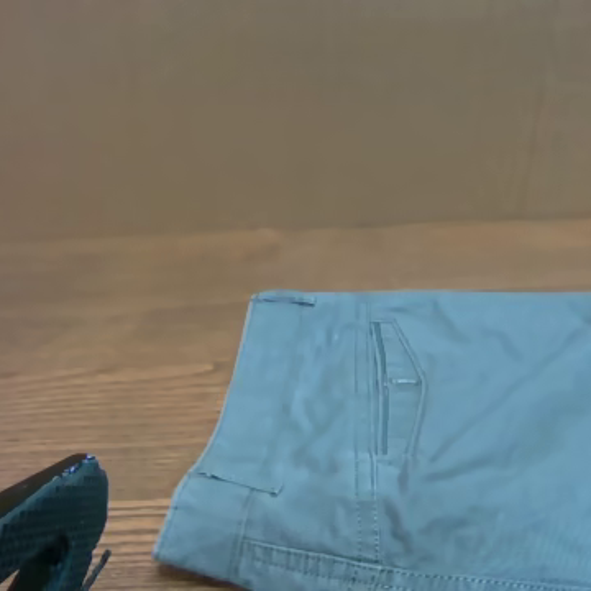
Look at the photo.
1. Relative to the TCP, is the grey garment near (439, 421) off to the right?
Yes
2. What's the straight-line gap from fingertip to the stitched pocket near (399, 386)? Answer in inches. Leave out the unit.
9.5
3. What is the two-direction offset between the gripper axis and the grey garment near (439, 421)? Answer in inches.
right by 1.7, down by 5.0
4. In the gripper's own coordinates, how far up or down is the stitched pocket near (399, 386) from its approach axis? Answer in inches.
down by 4.9
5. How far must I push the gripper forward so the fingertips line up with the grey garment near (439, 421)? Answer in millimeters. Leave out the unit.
173
